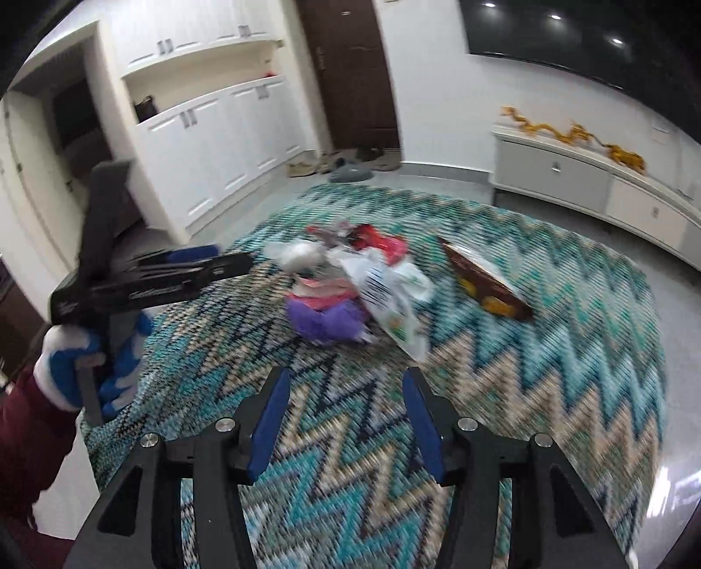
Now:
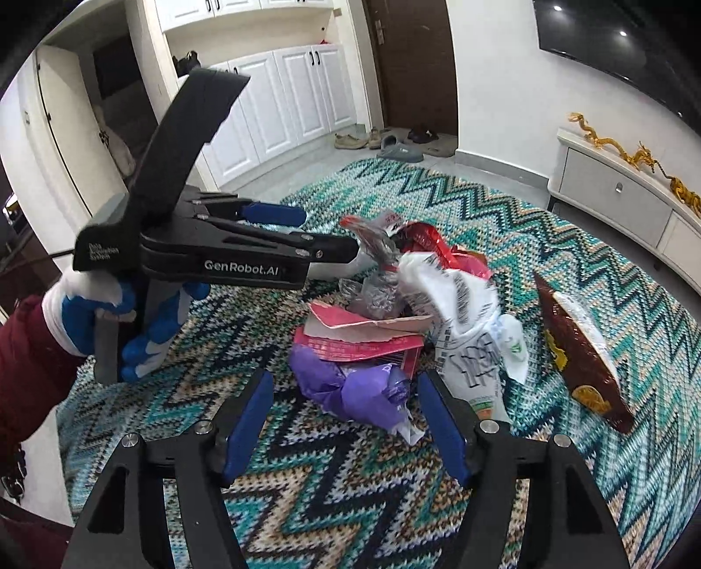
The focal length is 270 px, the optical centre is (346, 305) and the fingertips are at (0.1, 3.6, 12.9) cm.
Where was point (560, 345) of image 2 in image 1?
[466, 280]
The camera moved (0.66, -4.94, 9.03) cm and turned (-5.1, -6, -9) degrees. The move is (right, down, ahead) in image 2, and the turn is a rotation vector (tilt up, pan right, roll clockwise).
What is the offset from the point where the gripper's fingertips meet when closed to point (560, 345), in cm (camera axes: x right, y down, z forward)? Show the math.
Same point in image 1: (466, 280)
Lens distortion: too large to triangulate
Depth ≈ 12.6 cm
Right of the camera ≈ 13.2 cm
Down from the camera ≈ 2.5 cm
Offset = (right, down, depth) − fingertips = (13.2, 2.5, 12.6) − (0.1, 3.6, 12.9) = (13.1, -1.1, -0.3) cm
Would the fingertips close on that exact spot? no
